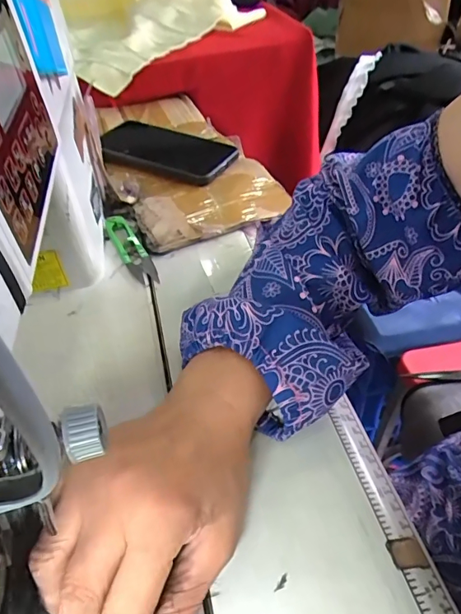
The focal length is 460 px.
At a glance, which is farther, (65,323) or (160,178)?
(160,178)

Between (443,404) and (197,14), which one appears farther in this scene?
(197,14)

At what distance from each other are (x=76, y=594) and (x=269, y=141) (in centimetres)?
73.8

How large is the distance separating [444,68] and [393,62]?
0.505 feet

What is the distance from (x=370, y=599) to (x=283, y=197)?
0.36m

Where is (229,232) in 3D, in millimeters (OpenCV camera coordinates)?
(-1, -70, 431)

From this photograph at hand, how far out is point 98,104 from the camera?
2.054ft

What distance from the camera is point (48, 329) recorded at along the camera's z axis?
0.35 m

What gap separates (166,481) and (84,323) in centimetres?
19.2

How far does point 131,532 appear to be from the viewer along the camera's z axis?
0.18 metres

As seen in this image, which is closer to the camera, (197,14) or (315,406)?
(315,406)

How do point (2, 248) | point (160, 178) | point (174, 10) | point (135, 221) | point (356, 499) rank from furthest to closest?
point (174, 10)
point (160, 178)
point (135, 221)
point (356, 499)
point (2, 248)

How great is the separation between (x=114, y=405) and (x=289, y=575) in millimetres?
149

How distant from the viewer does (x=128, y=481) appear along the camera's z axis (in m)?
0.19

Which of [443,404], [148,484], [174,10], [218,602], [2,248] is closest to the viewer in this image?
[2,248]

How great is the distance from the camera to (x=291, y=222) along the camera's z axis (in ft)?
1.06

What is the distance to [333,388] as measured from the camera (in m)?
0.26

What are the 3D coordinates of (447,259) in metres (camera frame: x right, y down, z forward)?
(0.133, -0.029, 0.281)

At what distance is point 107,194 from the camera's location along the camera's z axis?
0.48 m

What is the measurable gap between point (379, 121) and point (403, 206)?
733 mm

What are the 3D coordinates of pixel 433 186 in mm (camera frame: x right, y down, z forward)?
(122, -72, 276)

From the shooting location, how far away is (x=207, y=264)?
40.2 centimetres

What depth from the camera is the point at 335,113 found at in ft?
3.08
